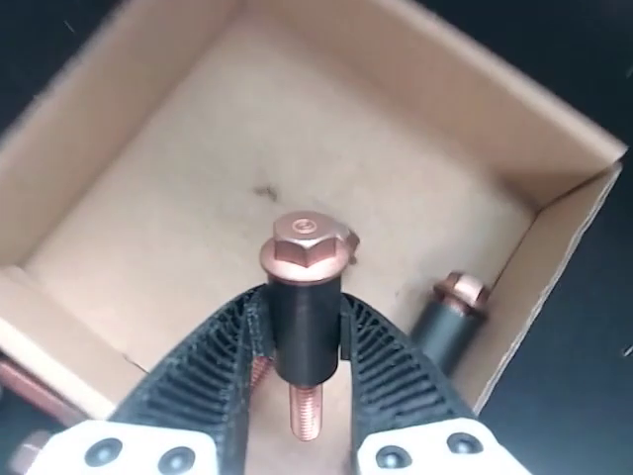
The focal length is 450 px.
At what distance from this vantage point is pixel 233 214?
17.7 centimetres

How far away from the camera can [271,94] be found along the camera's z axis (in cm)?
18.8

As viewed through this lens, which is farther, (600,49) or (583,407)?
(600,49)

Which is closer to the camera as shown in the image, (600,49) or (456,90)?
(456,90)

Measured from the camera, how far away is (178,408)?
8.8 centimetres

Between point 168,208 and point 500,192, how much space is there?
0.134m

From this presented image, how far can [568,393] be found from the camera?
172 mm

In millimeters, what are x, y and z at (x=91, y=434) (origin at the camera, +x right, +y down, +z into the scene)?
(-38, 35, 78)

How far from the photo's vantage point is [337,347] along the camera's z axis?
0.127 metres

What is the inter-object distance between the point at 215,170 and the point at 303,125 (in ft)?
0.134

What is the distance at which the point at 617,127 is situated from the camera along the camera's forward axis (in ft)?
0.648

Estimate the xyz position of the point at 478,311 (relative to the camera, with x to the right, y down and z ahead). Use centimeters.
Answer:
(6.0, 2.9, 16.1)

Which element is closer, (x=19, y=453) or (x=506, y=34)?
(x=19, y=453)

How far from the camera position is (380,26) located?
16.6cm

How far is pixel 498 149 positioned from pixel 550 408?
101 mm

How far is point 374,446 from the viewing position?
77 millimetres

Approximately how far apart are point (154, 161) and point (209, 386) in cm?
11.3

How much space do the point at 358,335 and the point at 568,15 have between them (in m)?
0.195

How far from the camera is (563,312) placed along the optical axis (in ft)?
0.587

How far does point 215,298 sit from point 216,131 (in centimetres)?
6.8

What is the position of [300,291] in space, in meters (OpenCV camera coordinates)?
(-0.003, 0.015, 0.109)
